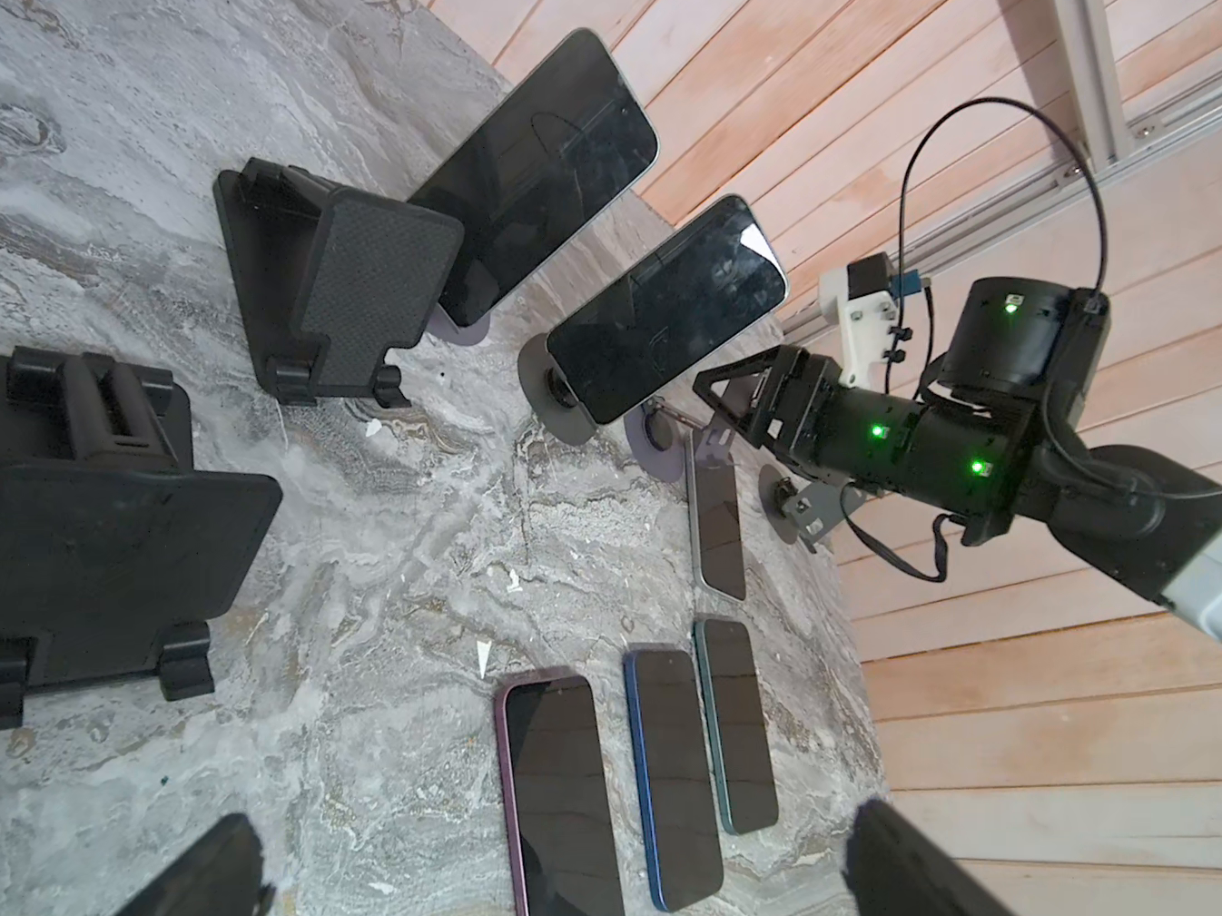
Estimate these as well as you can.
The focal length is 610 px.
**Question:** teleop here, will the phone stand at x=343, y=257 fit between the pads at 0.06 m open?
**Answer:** No

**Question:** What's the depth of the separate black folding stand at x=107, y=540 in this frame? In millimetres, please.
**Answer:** Around 168 mm

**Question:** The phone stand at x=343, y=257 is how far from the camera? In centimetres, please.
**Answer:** Around 25.9 cm

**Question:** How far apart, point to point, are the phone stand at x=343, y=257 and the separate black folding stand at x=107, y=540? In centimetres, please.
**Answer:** Around 14.3 cm

